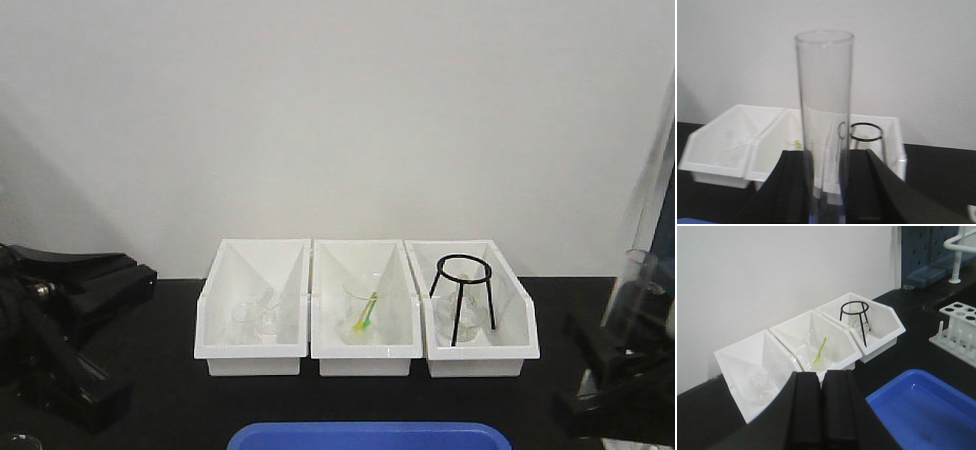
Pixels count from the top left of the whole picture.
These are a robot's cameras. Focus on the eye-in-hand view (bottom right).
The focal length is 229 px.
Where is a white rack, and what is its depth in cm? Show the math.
Pixel: (957, 326)
Edge pixels: (952, 353), (969, 305)
Apparent size = √((969 - 952)² + (353 - 305)²) = 51 px
True size ≈ 14.1 cm
Depth = focal length · true size / apparent size = 229 · 14.1 / 51 = 63.3 cm
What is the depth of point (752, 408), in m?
0.511
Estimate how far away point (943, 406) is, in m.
0.497
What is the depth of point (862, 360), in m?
0.642
